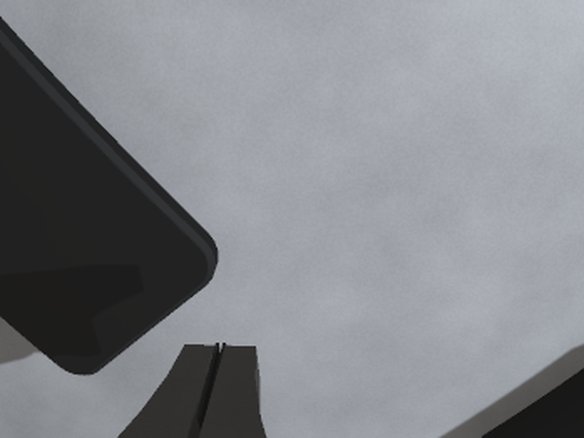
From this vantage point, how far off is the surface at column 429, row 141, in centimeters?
About 14.3 cm from the camera.
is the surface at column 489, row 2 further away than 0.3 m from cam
nope
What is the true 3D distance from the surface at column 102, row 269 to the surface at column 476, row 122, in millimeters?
Just about 113 mm.
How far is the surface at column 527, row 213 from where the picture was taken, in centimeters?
Looks like 15.1 cm.
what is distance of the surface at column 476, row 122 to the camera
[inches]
Maybe 5.5 in.
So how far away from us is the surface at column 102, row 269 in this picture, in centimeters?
It's 15.8 cm away.
